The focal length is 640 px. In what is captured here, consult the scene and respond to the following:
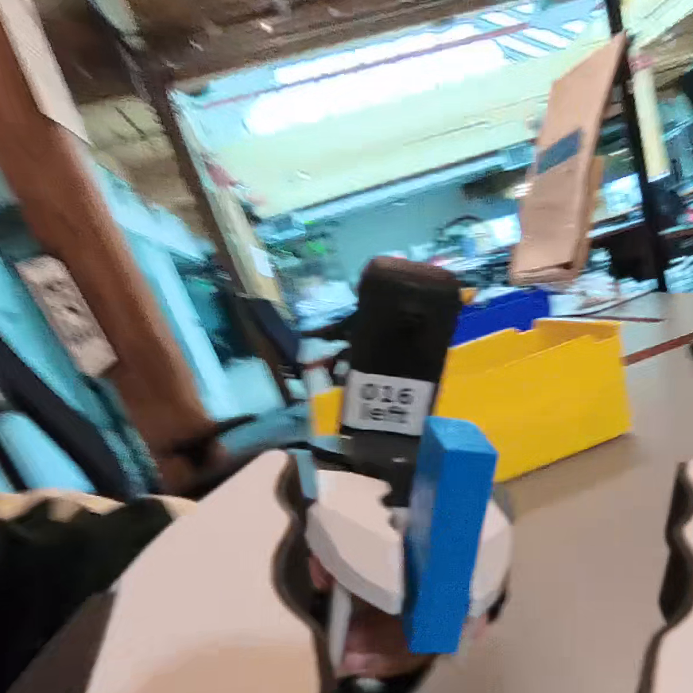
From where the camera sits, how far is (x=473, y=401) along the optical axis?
532mm

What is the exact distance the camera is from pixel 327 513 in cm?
20.3

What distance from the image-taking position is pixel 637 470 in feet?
1.548

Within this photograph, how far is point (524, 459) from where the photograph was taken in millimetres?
545

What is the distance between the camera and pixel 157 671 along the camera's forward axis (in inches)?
3.02

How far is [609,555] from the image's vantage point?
364 millimetres

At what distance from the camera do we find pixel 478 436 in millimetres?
166

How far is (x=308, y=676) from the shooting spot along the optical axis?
0.073m

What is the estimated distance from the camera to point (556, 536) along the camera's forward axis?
0.416m
